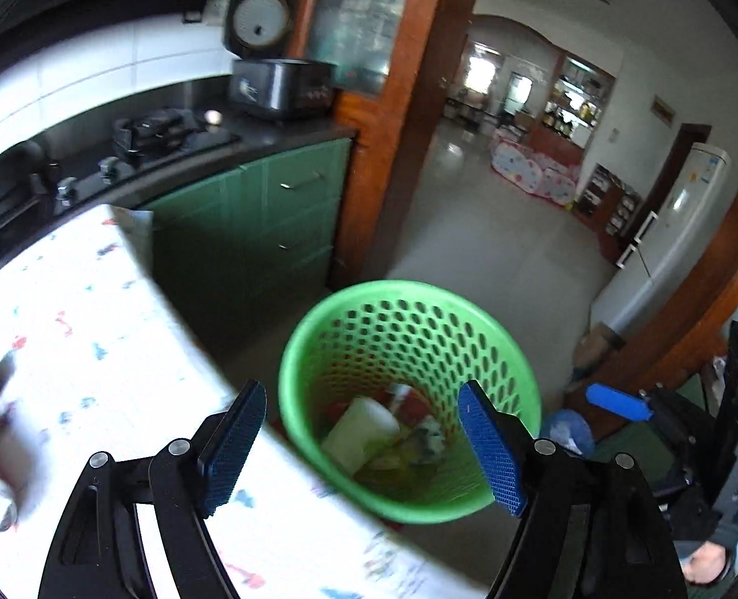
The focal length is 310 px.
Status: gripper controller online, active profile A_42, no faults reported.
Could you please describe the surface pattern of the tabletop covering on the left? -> It is white with small scattered red and blue printed motifs.
Between the green perforated waste basket located at (520, 375) and the spot at (383, 265), which is at greater depth? Answer in a sentence. -> The spot at (383, 265) is further.
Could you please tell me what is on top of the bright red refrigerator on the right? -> The refrigerator on the right is actually white or silvery rather than bright red, and nothing is clearly visible on top of it.
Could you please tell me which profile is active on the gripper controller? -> The active profile is A_42.
In terms of distance to the camera, which is greater: the spot at (272, 477) or the spot at (373, 40)? Answer in a sentence. -> I'd go with the spot at (373, 40).
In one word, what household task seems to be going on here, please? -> Cleaning
